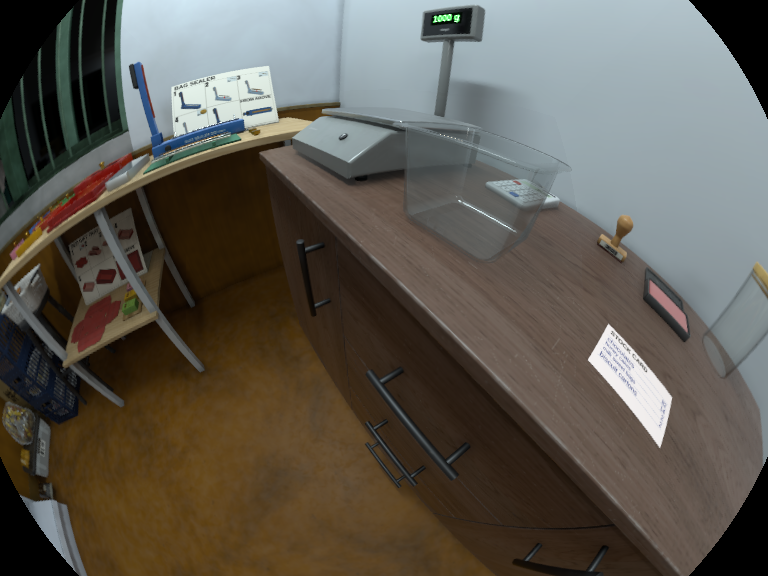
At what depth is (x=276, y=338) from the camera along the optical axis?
1100 mm

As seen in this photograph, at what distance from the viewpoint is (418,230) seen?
0.286 m

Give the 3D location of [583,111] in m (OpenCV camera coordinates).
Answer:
(0.427, -0.378, 0.324)

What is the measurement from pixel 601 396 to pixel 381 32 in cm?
119.5

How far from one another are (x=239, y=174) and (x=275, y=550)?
1551mm

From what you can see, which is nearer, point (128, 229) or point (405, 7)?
point (405, 7)

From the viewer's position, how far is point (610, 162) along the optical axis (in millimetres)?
330

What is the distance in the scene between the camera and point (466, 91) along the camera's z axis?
534mm

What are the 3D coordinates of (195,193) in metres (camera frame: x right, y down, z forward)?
(-0.884, -0.443, 0.897)

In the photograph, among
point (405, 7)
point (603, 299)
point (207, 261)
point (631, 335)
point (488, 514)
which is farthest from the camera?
point (207, 261)

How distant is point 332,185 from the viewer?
374 mm

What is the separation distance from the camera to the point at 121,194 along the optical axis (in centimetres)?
36.5

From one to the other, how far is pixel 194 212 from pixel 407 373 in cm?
123.7

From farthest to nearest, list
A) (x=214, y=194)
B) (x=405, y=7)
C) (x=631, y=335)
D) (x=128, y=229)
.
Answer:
(x=214, y=194), (x=128, y=229), (x=405, y=7), (x=631, y=335)

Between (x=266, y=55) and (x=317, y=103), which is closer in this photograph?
(x=266, y=55)

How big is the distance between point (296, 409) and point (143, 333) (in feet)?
3.574

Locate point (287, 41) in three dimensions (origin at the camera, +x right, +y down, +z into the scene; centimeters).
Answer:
(-43.1, -110.0, 68.2)

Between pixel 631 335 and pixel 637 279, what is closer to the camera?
pixel 631 335

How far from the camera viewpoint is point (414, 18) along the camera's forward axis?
0.492 m

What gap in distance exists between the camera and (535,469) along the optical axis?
157mm

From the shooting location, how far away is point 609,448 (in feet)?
0.349

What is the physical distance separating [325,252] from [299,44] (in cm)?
113.9

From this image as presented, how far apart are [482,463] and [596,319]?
0.206m
